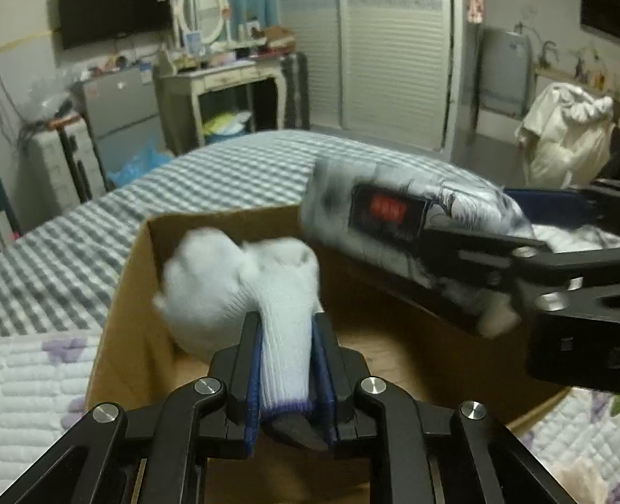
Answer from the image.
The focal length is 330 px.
Not the pixel distance, the real one: how far is the pack at (x=391, y=217) from the white knit glove at (x=240, y=292)?
Answer:
7.1 cm
Not the pixel distance, the real one: how far is the wardrobe at (x=391, y=13) from the open cardboard box at (x=122, y=308)?
Answer:
232.4 cm
Not the pixel distance, the real one: how far is the spot at (x=346, y=104) from the spot at (x=152, y=369)?
Answer:
248.6 cm
Not the pixel distance, the real one: how far is the spot at (x=395, y=221) from the spot at (x=351, y=46)?
Answer:
239.7 cm
Not the pixel distance, the real one: how far is the spot at (x=508, y=14) from the spot at (x=160, y=75)?
Answer:
318.7 cm
The pack at (x=391, y=217) is how far from the camera?
Answer:
14.2 cm
